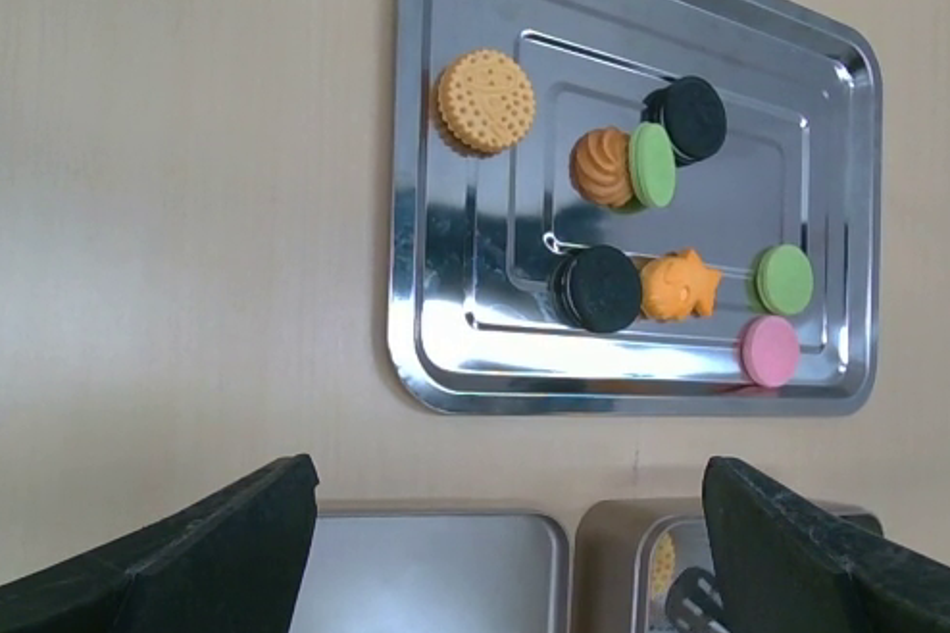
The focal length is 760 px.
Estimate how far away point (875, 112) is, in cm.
51.5
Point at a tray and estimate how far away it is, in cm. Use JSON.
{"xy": [606, 16], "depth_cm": 40.7}
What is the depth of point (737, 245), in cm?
46.1
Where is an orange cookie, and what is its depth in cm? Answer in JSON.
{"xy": [487, 102], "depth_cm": 35.6}
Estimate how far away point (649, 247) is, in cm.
42.4
